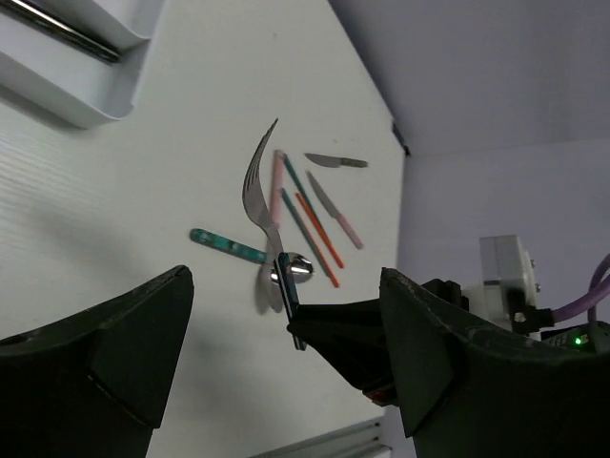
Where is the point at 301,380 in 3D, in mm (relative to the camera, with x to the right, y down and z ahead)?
(6, 218, 551)

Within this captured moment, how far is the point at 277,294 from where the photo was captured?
0.494m

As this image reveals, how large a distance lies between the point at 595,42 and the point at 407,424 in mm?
809

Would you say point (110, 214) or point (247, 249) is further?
point (247, 249)

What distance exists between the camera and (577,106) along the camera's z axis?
30.44 inches

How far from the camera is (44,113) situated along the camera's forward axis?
260mm

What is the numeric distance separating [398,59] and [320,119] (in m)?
0.290

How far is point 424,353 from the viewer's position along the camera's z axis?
94 mm

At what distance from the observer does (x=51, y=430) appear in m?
0.068

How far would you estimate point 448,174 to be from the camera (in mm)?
996

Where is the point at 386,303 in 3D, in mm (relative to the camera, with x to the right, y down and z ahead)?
(32, 26, 135)

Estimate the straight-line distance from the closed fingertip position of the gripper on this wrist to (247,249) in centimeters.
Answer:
28.9

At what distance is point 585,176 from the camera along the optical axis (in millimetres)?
834

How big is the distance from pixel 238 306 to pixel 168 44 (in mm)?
281

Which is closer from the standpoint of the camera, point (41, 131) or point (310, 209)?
point (41, 131)

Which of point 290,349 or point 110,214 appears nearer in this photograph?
point 110,214

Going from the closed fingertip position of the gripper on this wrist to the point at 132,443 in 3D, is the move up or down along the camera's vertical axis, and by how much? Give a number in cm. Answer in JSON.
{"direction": "down", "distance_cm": 3.9}

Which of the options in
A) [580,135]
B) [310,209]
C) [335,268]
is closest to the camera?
[310,209]

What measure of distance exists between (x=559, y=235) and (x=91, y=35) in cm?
93.0

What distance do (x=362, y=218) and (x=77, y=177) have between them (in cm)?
55.8

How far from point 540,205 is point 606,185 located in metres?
0.128

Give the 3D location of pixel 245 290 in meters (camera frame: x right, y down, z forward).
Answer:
(-0.062, 0.068, 0.443)

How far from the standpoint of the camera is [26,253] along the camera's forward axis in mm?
250

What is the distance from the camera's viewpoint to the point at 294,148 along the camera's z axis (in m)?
0.535

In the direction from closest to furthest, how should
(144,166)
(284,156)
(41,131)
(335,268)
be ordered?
1. (41,131)
2. (144,166)
3. (284,156)
4. (335,268)

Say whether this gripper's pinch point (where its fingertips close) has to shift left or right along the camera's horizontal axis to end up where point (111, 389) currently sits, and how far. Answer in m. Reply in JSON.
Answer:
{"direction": "left", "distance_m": 0.038}

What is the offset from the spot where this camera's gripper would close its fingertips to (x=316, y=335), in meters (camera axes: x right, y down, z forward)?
(0.020, 0.065, 0.147)
